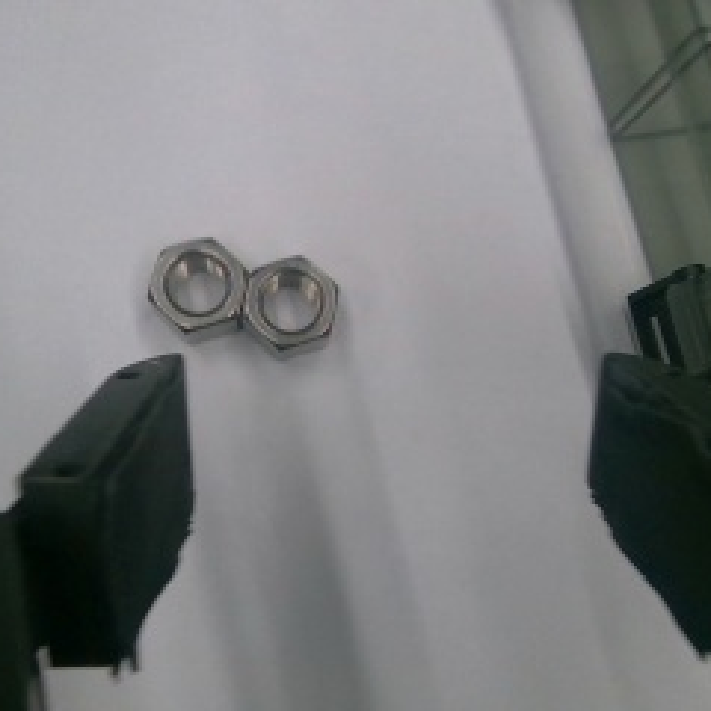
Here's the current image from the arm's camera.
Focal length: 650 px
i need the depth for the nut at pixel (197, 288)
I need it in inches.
6.1 inches
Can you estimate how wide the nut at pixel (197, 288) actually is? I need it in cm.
2.4 centimeters
